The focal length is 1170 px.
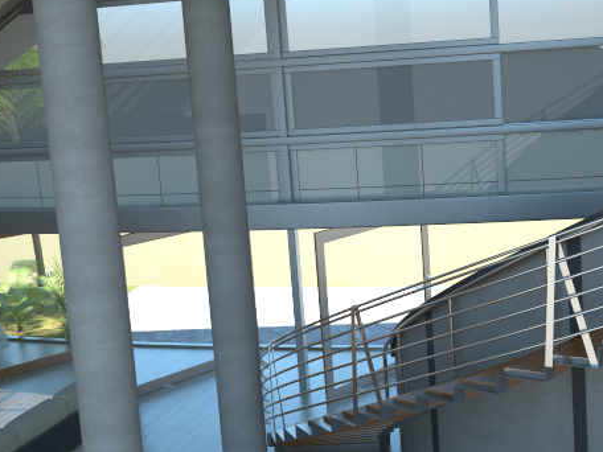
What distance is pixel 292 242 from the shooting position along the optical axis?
13.6 metres

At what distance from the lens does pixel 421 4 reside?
42.2ft

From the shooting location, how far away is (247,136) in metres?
13.6

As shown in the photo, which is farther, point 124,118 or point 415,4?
point 124,118

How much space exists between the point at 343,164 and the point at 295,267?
1339 millimetres

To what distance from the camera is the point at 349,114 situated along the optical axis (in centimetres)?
1326

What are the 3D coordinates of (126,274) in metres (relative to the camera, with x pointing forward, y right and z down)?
(14.03, -2.07, 0.58)

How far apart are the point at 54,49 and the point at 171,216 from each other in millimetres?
6700

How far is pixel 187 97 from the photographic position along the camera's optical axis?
13824 mm

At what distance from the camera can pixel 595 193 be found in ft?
41.0

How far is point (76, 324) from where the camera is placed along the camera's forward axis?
24.5 ft

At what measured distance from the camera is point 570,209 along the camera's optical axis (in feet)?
41.2

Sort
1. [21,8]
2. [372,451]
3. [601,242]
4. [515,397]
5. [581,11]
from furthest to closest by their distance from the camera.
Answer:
[21,8], [581,11], [372,451], [515,397], [601,242]

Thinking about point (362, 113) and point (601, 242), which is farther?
point (362, 113)

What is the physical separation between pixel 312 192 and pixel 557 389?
5506 mm

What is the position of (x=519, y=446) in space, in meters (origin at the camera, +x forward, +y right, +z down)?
(8.93, 1.68, 1.70)

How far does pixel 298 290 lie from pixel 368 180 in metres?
1.55

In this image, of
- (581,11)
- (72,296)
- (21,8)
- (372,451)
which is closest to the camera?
(72,296)

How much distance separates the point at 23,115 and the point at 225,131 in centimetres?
599

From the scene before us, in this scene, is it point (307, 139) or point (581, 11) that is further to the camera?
point (307, 139)

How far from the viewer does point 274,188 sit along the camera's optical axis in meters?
13.7

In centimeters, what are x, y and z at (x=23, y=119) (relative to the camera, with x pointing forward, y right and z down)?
(1474, -343, -131)

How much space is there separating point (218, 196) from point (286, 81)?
4125 millimetres
